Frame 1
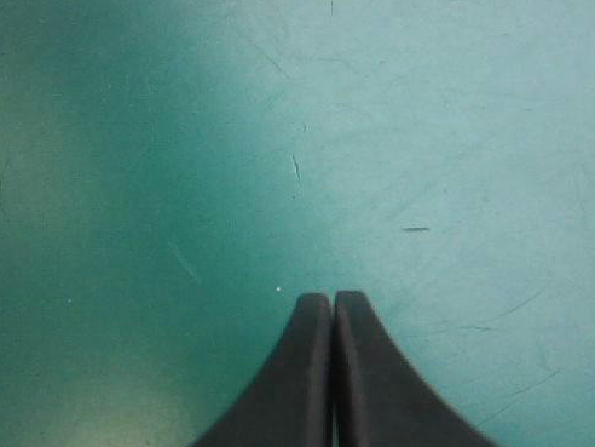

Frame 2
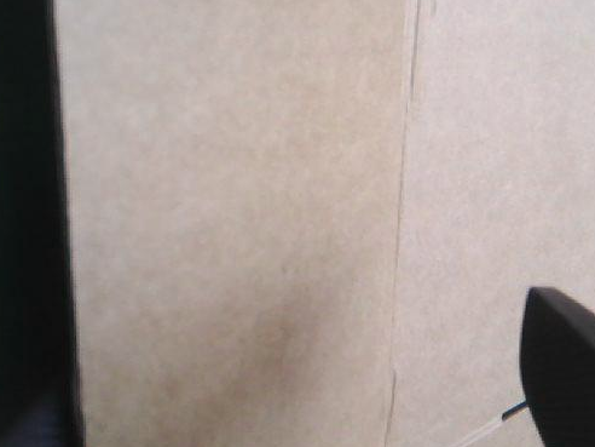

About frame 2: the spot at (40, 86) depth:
107 millimetres
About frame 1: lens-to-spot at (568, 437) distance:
193 millimetres
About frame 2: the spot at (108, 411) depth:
106 millimetres
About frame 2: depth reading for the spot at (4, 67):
103 millimetres
